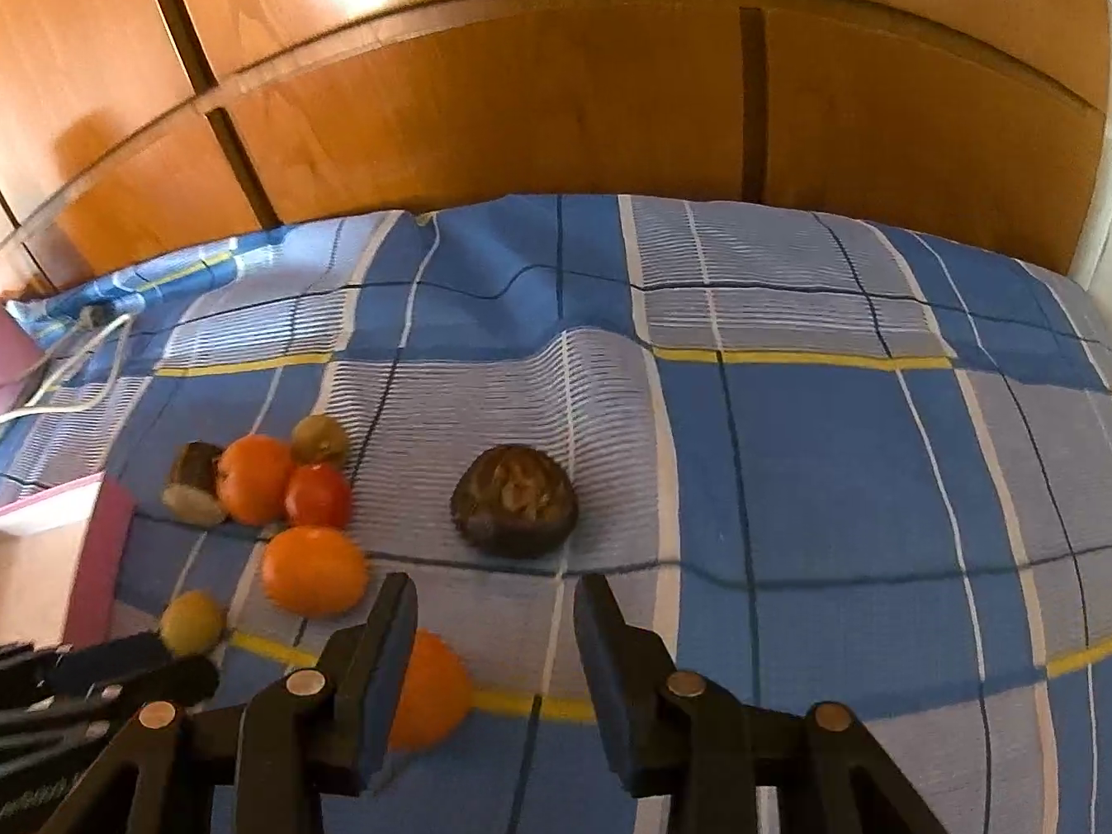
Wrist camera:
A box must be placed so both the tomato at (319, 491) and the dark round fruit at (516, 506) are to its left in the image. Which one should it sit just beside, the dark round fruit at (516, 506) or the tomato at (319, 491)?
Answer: the dark round fruit
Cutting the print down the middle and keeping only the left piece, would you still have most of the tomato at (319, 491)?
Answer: yes
